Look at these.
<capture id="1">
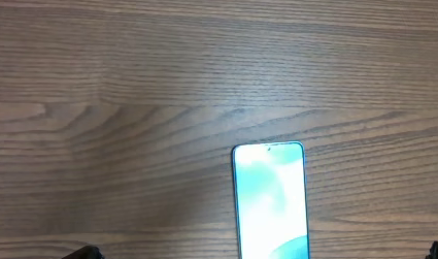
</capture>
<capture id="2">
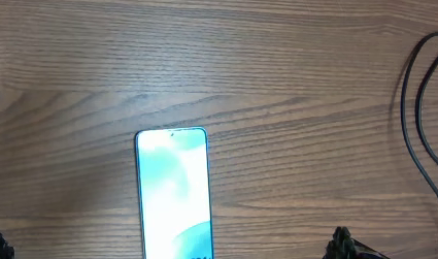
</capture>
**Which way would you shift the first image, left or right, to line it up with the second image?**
left

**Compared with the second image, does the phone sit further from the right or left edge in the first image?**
left

